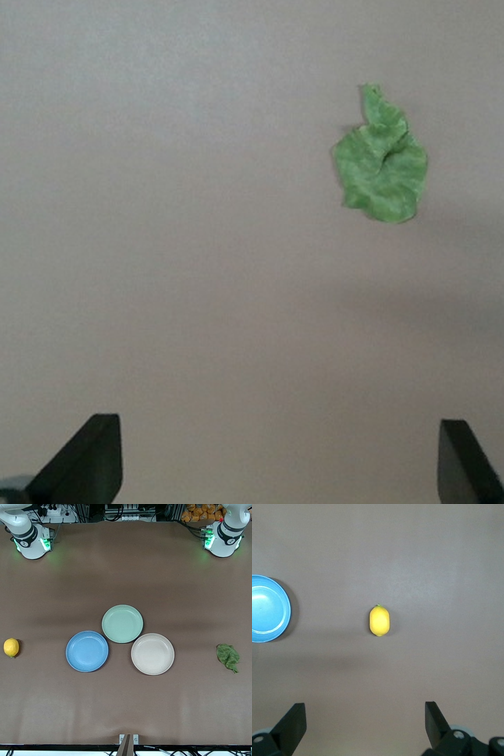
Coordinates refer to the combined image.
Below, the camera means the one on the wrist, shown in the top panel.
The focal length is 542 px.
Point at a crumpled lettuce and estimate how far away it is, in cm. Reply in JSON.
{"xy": [380, 163], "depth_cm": 57.4}
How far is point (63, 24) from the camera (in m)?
0.566
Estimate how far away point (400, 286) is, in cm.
61.5
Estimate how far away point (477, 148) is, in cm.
58.3
